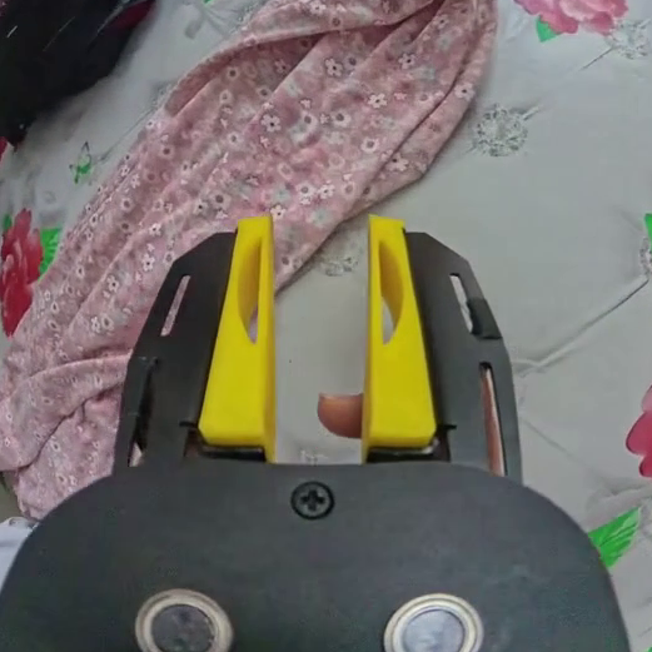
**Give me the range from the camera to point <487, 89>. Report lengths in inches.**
7.1 in.

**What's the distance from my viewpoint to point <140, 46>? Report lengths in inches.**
12.1 in.

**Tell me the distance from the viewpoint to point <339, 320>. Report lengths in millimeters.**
230 mm.

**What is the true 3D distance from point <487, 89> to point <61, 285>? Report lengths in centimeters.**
41.5 cm.

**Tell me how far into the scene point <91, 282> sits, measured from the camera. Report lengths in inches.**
11.4 in.

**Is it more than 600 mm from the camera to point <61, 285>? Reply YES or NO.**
NO.

